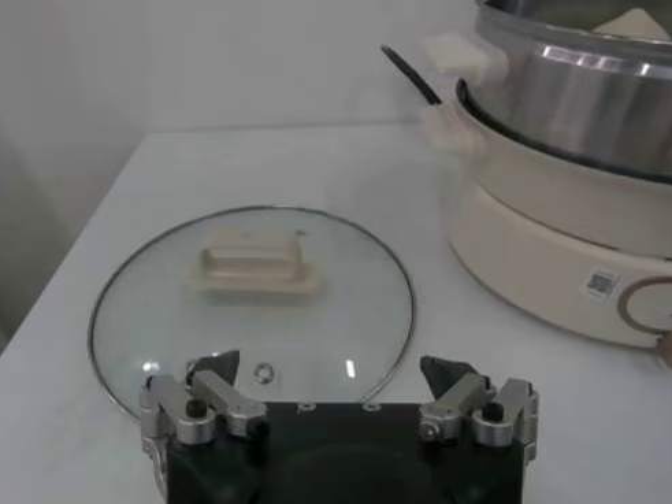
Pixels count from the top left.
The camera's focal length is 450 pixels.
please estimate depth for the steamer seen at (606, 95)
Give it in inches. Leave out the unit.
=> 10.4
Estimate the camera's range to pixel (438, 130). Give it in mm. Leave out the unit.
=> 374
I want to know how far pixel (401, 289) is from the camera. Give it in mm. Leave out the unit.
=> 410
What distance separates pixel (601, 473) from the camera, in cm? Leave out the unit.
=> 29.2
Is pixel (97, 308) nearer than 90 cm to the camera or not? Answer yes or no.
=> yes
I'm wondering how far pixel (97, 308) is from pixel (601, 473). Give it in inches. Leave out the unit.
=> 15.9
